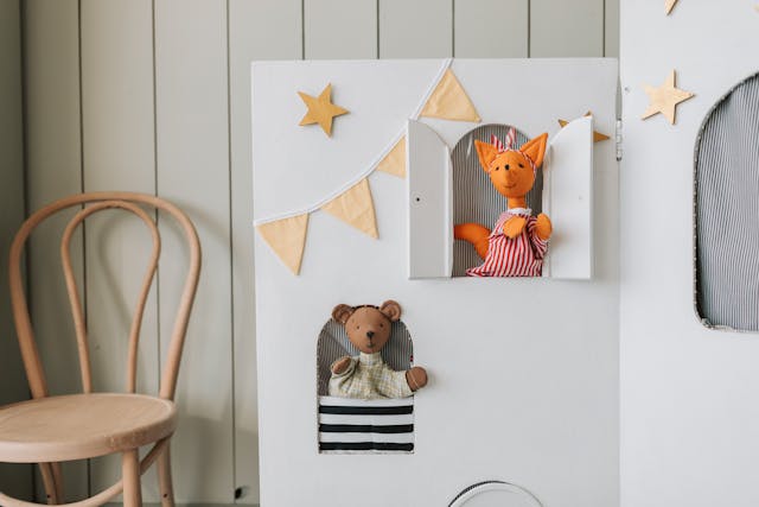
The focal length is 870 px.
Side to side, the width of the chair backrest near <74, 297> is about 41 centimetres.
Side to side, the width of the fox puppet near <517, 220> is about 16 centimetres.
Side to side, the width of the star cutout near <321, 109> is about 10 centimetres.
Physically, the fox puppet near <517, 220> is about 26 centimetres in length.
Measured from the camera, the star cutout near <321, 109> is 161 centimetres away.
